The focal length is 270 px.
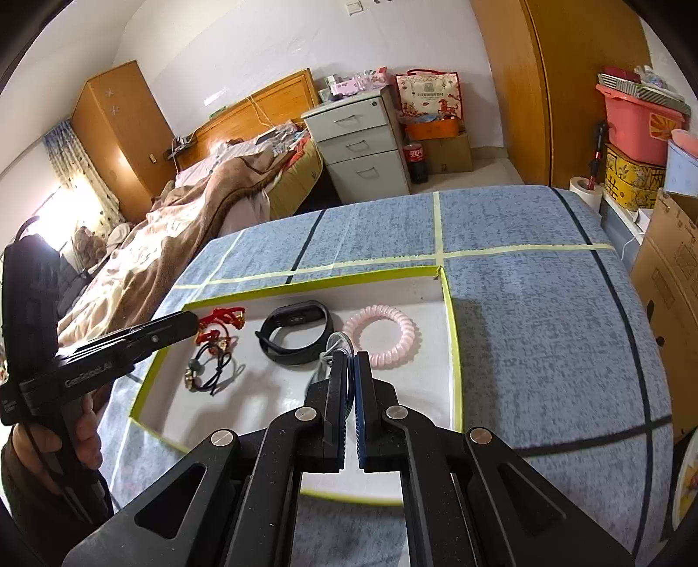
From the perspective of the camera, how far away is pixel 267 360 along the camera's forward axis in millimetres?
213

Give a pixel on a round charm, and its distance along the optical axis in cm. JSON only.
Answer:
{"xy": [209, 371], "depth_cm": 22.7}

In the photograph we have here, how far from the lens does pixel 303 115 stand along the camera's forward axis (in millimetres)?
1070

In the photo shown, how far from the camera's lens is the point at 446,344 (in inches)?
6.71

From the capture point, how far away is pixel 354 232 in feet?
0.978

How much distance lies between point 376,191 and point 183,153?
1.756 metres

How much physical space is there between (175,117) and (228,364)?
8.295 feet

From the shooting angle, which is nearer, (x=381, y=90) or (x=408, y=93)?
(x=381, y=90)

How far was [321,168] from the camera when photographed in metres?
1.242

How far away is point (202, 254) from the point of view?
430 millimetres

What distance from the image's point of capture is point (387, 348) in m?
0.183

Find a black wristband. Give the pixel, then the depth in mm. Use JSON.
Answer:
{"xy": [296, 331], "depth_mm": 224}

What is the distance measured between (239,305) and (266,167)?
109.2 cm

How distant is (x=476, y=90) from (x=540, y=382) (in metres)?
1.658

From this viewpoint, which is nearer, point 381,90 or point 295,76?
point 381,90

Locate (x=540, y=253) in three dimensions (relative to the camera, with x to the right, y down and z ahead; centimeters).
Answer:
(16.9, -3.5, 18.8)

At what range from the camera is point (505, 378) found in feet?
0.457

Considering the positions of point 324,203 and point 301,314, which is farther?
point 324,203

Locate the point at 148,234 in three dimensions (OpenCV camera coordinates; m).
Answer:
(-1.055, -0.310, 1.122)

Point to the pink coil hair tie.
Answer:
[384,336]
